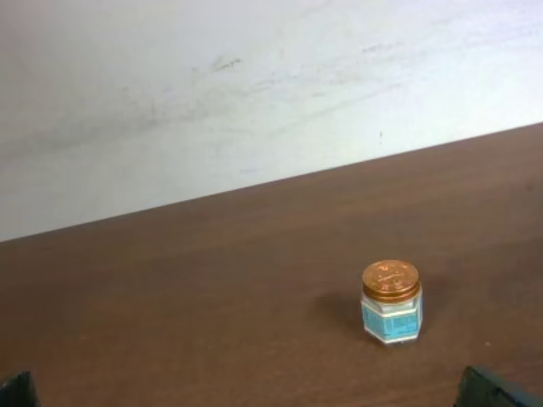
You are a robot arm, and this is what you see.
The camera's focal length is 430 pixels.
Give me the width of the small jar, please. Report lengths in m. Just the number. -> 0.040
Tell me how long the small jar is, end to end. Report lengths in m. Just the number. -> 0.060
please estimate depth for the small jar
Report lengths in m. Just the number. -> 0.299
